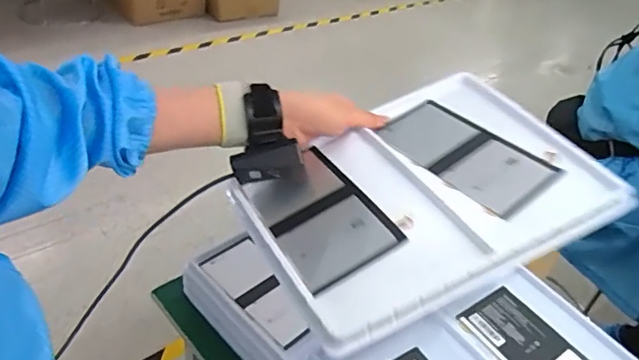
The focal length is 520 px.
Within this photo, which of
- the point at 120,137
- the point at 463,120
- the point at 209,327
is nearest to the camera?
the point at 120,137

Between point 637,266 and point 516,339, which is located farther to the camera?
point 637,266

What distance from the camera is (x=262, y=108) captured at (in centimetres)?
51.3

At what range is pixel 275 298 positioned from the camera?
673mm

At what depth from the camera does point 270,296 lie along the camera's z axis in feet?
2.206

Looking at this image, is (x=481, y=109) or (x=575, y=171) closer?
(x=575, y=171)

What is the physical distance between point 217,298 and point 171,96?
284 millimetres

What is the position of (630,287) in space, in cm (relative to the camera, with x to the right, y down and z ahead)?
(58.9, 20.3, 97.8)

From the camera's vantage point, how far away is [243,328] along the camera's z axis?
643mm

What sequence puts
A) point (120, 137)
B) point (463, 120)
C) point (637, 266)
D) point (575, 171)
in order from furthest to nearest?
point (637, 266), point (463, 120), point (575, 171), point (120, 137)

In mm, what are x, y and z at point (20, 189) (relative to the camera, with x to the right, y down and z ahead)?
(-232, 7, 401)

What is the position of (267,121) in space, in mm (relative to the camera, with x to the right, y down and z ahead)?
(-51, -57, 508)

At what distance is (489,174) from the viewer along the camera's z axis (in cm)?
50.6

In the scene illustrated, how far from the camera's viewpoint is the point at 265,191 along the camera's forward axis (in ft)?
1.785

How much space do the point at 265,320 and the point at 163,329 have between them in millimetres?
710

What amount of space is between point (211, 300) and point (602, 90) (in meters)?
0.803

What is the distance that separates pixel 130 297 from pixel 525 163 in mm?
1092

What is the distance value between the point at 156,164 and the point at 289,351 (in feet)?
3.841

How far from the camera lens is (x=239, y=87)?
518mm

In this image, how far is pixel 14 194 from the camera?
40.0cm

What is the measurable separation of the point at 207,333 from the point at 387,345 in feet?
0.885

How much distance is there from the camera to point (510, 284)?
0.631 metres

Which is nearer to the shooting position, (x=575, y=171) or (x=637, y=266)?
(x=575, y=171)
